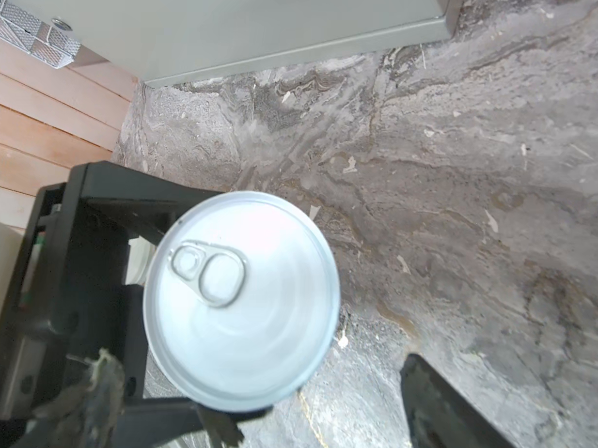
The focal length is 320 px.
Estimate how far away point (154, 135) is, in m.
0.561
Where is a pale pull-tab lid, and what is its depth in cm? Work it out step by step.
Location: (240, 301)
Edges: (144, 302), (339, 302)
Size in pixels = 339 - 144 = 195 px
Real size ~ 7.4 cm
Depth = focal length * real size / size in pixels = 320 * 7.4 / 195 = 12.1 cm
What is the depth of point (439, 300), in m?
0.192
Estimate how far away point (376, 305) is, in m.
0.217
